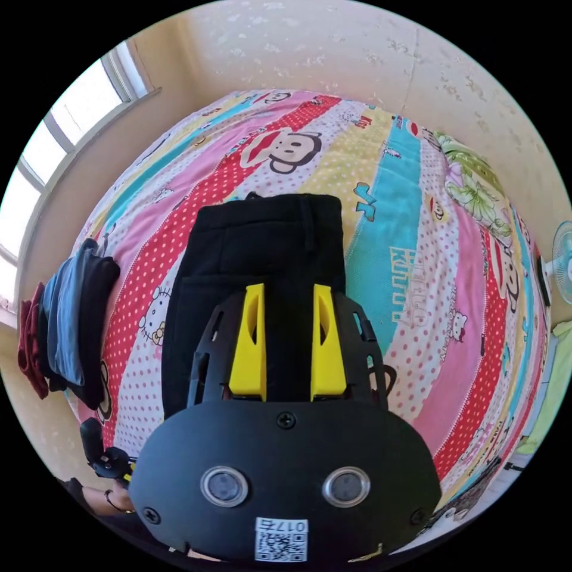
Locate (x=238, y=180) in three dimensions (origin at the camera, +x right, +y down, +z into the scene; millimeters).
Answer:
(-93, -217, 274)

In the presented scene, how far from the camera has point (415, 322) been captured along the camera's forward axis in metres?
0.194

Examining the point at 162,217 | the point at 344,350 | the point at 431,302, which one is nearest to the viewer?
the point at 344,350

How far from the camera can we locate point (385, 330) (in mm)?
196

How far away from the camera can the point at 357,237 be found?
0.227m

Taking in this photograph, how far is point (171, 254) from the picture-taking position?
0.827ft

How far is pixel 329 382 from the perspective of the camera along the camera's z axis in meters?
0.061

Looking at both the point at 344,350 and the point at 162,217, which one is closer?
the point at 344,350

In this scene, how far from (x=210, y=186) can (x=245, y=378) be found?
357 millimetres

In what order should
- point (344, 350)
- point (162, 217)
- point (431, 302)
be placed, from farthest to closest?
point (162, 217), point (431, 302), point (344, 350)

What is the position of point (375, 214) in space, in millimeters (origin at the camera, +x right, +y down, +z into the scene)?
(145, -126, 233)

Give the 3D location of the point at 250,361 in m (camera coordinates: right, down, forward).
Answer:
(-0.016, 0.031, 0.069)

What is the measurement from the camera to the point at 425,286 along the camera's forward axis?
203mm

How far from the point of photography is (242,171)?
0.281 m

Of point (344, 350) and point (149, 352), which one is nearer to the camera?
point (344, 350)

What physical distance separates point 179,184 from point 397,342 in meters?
0.532

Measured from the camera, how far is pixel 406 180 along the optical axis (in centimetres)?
24.6

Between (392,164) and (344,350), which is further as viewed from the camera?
(392,164)

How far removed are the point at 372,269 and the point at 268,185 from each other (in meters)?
0.226

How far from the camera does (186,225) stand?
0.262 meters

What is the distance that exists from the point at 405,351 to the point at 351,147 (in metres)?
0.417

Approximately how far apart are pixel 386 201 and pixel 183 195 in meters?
0.406

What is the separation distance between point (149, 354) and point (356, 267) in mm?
364
